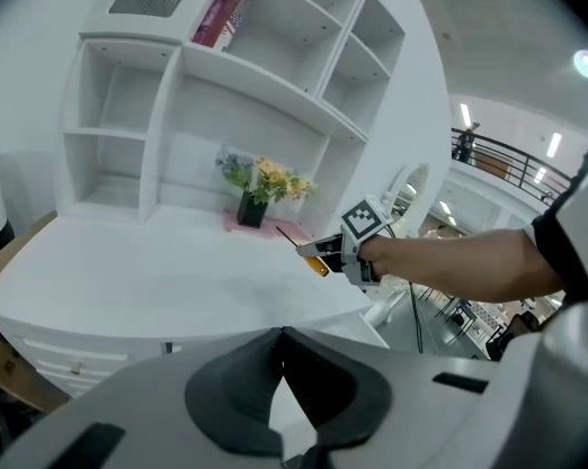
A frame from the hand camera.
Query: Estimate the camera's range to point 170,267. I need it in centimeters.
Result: about 32.4 centimeters
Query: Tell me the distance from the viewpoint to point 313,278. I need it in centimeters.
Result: about 54.0 centimeters
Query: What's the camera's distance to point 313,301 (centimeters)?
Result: about 42.9 centimeters
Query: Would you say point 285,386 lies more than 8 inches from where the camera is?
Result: yes
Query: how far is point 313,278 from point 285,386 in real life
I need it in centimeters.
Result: about 32.3 centimeters
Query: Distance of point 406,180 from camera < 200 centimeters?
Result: yes
